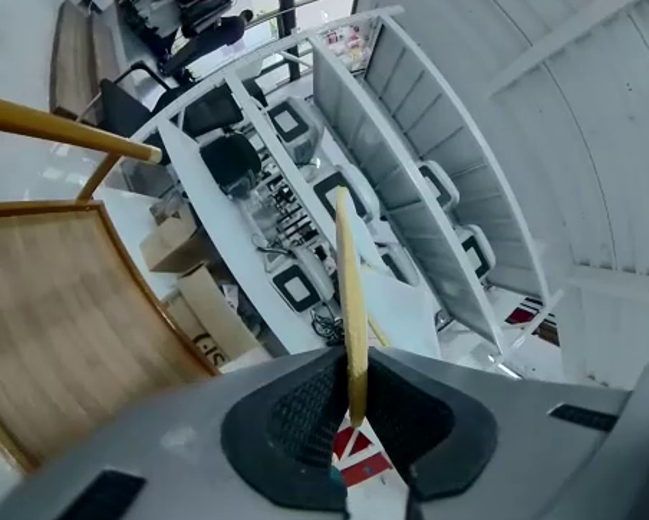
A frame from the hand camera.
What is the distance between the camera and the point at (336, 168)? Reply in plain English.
From the lens, the point at (336, 168) is about 35.0 inches away.
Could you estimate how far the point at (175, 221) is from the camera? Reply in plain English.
Looking through the camera, the point at (175, 221) is about 35.0 inches away.
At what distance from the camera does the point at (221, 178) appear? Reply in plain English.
The camera is separated from the point at (221, 178) by 41.2 inches.
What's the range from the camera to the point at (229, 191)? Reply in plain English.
The distance from the camera to the point at (229, 191) comes out to 42.6 inches.
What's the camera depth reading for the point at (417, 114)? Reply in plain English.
The point at (417, 114) is at a depth of 42.9 inches.
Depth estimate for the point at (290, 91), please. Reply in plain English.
From the viewpoint of this photo, the point at (290, 91) is 192.7 inches away.
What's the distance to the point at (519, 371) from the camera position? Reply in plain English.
The point at (519, 371) lies at roughly 130.1 inches from the camera.
